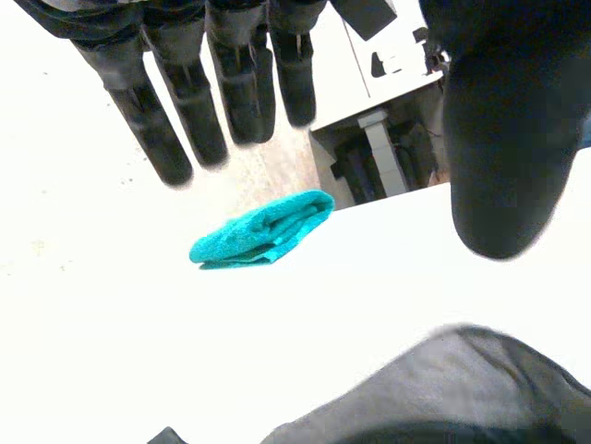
What depth would a depth sensor at the camera report for pixel (555, 275), in mm? Digits only.
258

Let me know the depth of pixel (43, 422). (Unit: mm) Digits only.
363

Between pixel (415, 206) and pixel (86, 426), which is at greater depth?
pixel (415, 206)

What's the depth of pixel (327, 265) in this frame, in mm? Digits only.
445

Report the point-to-point distance between pixel (555, 275) and pixel (327, 265). (Unit: mm) Digits only.
239

Find the depth of pixel (256, 272). (Unit: mm) Digits only.
524

I need to know: is pixel (284, 260) over 400 mm from the camera?
Yep

How far would I have to move to get from pixel (256, 272) to pixel (415, 206) in a straight line, in mm? Digits only.
244

